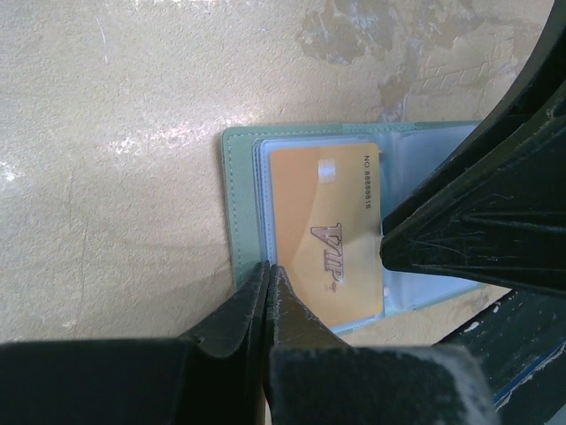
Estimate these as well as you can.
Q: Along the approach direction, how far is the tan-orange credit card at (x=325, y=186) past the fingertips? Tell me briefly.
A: 3.2 cm.
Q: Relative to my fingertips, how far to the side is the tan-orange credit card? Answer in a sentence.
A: That's 2.5 cm right.
